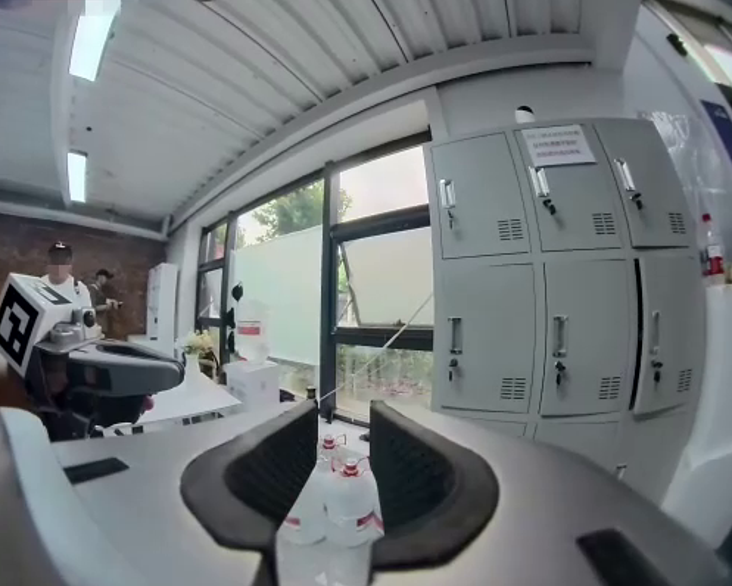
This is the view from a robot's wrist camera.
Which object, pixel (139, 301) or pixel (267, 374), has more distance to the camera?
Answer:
pixel (139, 301)
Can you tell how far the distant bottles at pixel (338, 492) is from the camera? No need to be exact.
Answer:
about 0.8 meters
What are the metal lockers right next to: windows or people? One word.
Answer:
Windows
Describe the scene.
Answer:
A wide-angle view from a gripper shows an indoor room with large windows and a white ribbed ceiling. Clear jugs with red caps are seen between the gripper's dark jaws, and metal lockers stand on the right. Two people and some equipment with a black-and-white marker are on the left.
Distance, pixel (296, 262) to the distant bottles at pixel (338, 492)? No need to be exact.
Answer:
about 1.7 meters
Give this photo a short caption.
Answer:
Gripper's view of a bright room
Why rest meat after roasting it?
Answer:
Resting helps the meat hold on to its juices when it is cut.
